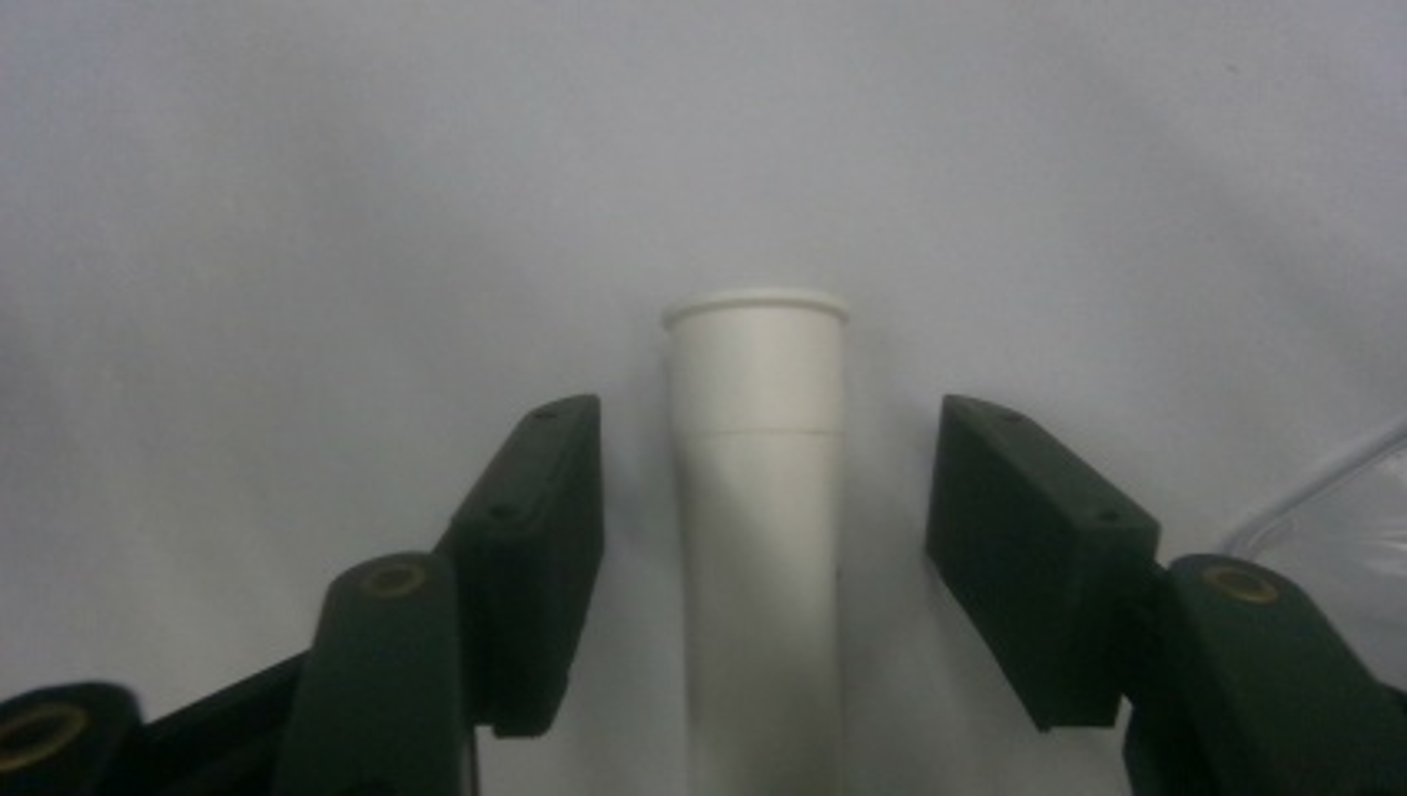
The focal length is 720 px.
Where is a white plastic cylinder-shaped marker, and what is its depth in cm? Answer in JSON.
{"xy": [754, 339], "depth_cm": 9.2}
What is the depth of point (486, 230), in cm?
12.5
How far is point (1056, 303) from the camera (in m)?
0.11
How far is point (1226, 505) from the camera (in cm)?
10.4
